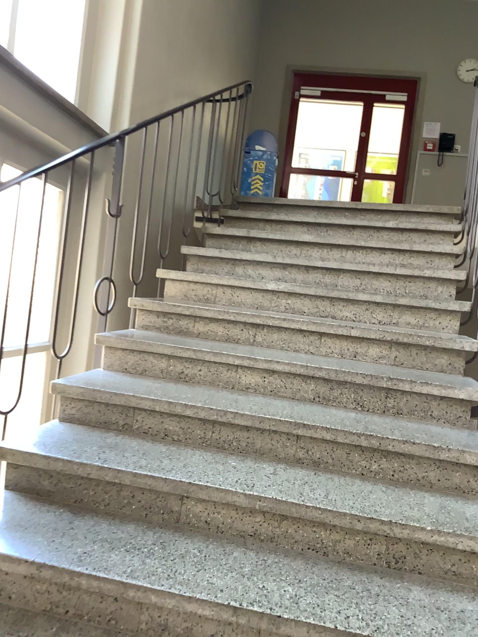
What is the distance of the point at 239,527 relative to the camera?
1602 millimetres

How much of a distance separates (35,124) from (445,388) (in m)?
1.97

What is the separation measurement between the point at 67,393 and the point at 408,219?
2533 millimetres

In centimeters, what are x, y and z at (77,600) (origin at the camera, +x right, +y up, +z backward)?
(-42, -76, -140)

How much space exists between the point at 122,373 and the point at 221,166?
2015 millimetres

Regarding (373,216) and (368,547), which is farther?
(373,216)

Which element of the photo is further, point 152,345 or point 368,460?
point 152,345

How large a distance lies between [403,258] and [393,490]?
1.68 meters

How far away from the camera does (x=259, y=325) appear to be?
258cm

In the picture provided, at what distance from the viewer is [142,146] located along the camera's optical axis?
3.24 m

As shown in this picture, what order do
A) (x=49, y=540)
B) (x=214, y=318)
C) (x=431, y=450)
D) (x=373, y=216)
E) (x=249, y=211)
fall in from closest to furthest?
(x=49, y=540)
(x=431, y=450)
(x=214, y=318)
(x=373, y=216)
(x=249, y=211)

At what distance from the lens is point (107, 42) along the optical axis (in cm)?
295

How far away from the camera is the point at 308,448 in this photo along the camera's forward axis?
6.07ft

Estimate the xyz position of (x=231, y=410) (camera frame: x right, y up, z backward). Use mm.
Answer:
(-24, -362, -1936)

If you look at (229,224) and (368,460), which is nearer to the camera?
(368,460)

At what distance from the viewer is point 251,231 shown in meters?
3.58

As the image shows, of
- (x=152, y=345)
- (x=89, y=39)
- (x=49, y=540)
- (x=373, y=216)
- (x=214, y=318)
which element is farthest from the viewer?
(x=373, y=216)

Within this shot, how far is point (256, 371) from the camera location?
2.22m

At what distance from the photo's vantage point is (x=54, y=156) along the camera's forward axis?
95.2 inches

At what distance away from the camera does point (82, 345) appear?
7.93ft

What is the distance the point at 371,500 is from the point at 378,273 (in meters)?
1.59

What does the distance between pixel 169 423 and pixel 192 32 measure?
331cm

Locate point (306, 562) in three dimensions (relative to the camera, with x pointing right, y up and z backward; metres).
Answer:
(0.19, -0.71, -1.51)
